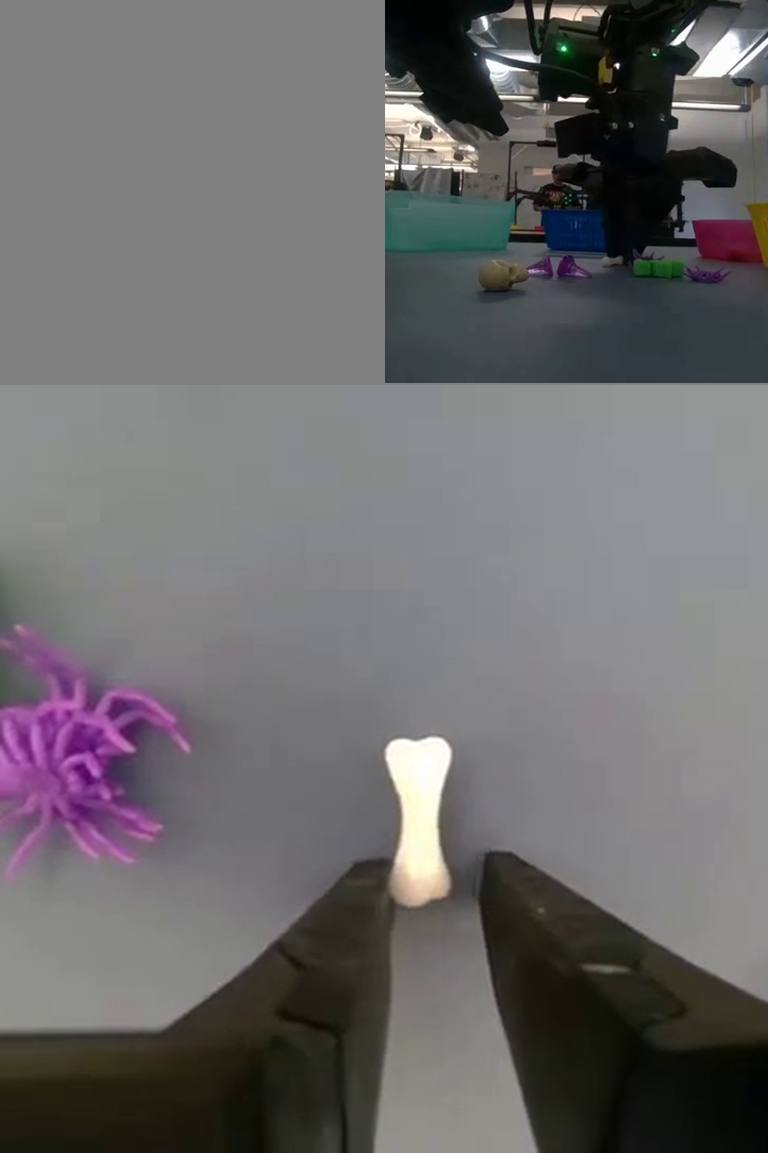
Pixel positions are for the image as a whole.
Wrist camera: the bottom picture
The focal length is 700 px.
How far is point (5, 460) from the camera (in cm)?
8.9
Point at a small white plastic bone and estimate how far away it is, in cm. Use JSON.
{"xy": [418, 819], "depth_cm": 10.1}
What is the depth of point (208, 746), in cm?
9.9
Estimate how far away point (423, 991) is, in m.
0.110
